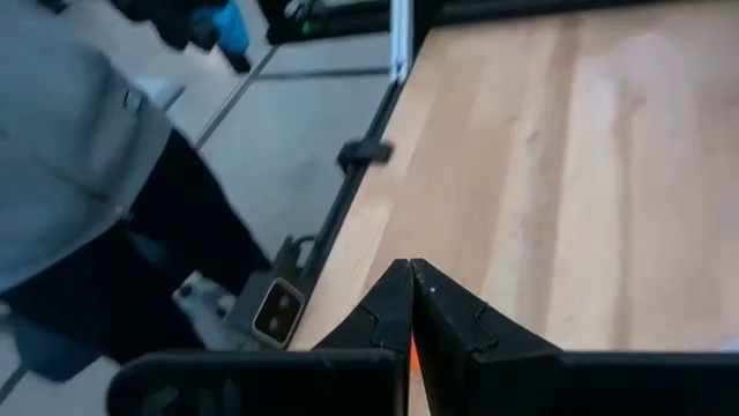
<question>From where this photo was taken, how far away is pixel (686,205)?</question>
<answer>26.8 centimeters</answer>
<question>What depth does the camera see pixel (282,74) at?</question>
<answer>216.2 centimeters</answer>
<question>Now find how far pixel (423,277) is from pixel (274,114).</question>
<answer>198.0 centimeters</answer>
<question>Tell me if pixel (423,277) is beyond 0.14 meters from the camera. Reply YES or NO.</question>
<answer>NO</answer>
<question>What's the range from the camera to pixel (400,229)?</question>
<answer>33.5 centimeters</answer>
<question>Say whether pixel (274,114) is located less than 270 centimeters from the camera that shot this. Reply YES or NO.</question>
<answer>YES</answer>
